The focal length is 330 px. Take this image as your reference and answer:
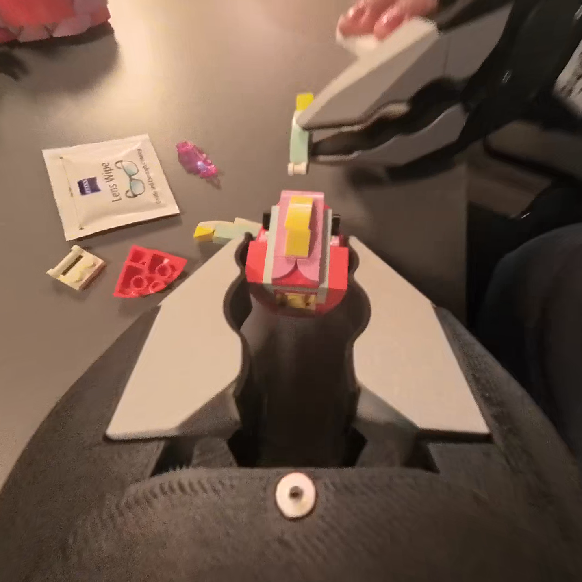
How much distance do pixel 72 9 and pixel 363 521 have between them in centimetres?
26.6

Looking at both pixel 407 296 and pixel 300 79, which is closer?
pixel 407 296

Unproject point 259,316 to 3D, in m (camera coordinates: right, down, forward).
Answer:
(-0.015, 0.011, 0.158)

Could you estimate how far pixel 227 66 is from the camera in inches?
8.29

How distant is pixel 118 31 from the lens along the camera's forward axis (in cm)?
20.1

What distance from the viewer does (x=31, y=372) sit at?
131mm

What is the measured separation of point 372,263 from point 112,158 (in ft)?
0.48

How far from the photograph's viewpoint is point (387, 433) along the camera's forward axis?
0.227 ft

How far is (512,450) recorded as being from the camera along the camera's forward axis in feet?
0.20

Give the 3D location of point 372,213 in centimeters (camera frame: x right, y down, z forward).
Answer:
(5.0, -4.8, 19.4)

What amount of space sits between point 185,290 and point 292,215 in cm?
4.3

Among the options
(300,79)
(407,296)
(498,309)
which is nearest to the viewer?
(407,296)

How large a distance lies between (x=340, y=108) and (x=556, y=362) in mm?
202

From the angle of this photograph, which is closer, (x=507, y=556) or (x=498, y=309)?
(x=507, y=556)

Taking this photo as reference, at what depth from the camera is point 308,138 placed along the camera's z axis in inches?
5.47

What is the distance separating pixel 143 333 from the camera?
8.6cm

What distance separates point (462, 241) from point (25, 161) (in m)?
0.24

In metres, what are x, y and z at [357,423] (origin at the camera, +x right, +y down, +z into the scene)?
(0.016, 0.030, 0.076)

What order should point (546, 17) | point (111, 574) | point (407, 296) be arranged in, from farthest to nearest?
point (546, 17)
point (407, 296)
point (111, 574)

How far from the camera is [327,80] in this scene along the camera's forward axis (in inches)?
8.91

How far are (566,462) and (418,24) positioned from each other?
152 mm

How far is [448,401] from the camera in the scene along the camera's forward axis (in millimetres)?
69
